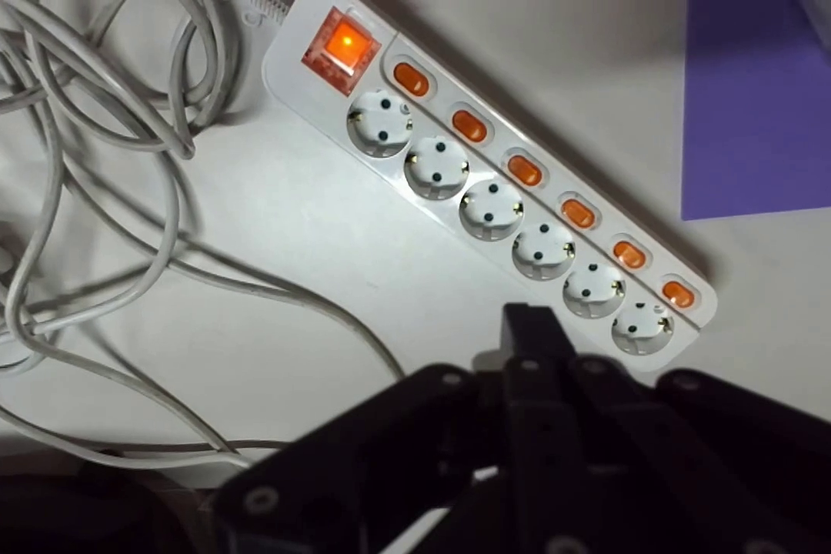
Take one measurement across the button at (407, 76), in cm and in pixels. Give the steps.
Physical size ~ 2.3 cm
Opposite edges: (395, 66), (427, 92)
Apparent size = sqrt((427 - 395)**2 + (92 - 66)**2) = 41 px
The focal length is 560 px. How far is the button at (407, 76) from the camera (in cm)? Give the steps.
Depth = focal length * physical size / apparent size = 560 * 2.3 / 41 = 31.4 cm
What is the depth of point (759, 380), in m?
0.419
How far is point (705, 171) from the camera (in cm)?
35.9
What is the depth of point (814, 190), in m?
0.357
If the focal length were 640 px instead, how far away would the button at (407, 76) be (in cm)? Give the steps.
Depth = focal length * physical size / apparent size = 640 * 2.3 / 41 = 35.9 cm
